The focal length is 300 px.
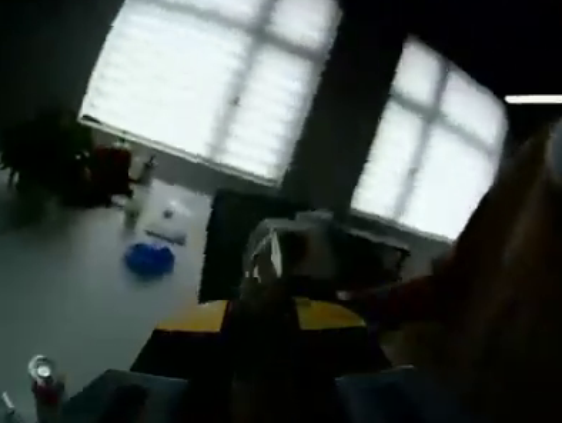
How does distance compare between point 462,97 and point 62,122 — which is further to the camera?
point 462,97

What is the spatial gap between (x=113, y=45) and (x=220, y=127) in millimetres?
1090

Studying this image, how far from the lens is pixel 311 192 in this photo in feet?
7.918

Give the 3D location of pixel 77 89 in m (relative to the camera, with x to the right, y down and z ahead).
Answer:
(-1.520, -0.881, 1.752)

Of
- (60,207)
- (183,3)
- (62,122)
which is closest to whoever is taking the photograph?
(62,122)

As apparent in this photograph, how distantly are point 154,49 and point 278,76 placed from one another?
976 mm

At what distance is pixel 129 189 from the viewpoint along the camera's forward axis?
133.4 centimetres

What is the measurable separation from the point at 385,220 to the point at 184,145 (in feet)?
5.968

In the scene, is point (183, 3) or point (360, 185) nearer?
point (183, 3)

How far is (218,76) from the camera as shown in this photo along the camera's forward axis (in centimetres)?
203.4

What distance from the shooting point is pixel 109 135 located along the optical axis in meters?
1.948

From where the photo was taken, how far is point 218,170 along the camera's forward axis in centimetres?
217.7

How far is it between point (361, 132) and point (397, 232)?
3.215 ft

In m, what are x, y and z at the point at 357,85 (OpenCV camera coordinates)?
(0.643, -1.003, 2.255)

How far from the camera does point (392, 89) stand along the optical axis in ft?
7.616

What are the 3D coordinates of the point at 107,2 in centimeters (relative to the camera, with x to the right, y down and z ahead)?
(-128.5, -154.6, 158.3)

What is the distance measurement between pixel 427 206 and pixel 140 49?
9.407 ft

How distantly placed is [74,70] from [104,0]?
594mm

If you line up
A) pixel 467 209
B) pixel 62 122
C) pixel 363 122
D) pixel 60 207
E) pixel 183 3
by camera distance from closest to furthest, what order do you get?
1. pixel 62 122
2. pixel 60 207
3. pixel 183 3
4. pixel 363 122
5. pixel 467 209

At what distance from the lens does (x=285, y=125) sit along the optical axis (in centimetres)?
224.1

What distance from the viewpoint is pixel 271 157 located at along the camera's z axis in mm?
2290

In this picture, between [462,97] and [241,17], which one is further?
[462,97]

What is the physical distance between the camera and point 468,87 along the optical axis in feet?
8.128
